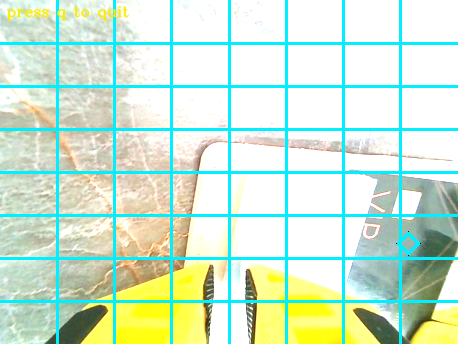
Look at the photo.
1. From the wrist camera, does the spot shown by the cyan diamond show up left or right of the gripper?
right
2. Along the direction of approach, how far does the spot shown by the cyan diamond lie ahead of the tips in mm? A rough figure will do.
23
